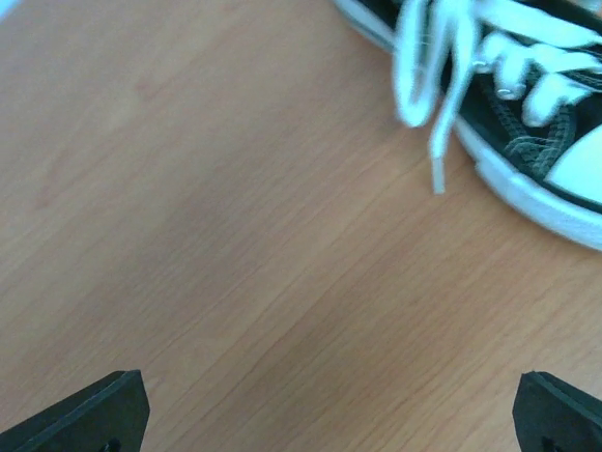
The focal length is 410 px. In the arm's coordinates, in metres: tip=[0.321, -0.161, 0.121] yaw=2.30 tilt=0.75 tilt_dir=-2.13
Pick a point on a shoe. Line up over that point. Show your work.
Shoe: at (553, 103)
Where the gripper would land: (387, 383)
Gap right in the picture ~ 0.077 m
Gap up in the picture ~ 0.109 m
Picture right, in the arm's axes = (cos(yaw), sin(yaw)) = (cos(2.30), sin(2.30)) = (-0.666, 0.746)
Picture up, in the arm's axes = (-sin(yaw), cos(yaw)) = (-0.746, -0.666)
Move = gap right * picture right + gap up * picture up = 0.077 * (-0.666, 0.746) + 0.109 * (-0.746, -0.666) = (-0.133, -0.015) m
New position = tip + move = (0.321, -0.161) + (-0.133, -0.015) = (0.188, -0.176) m
Distance to move = sqrt((-0.133)**2 + (-0.015)**2) = 0.134 m
Lined up before the move (within 0.02 m)? 0.134 >= 0.02, so no
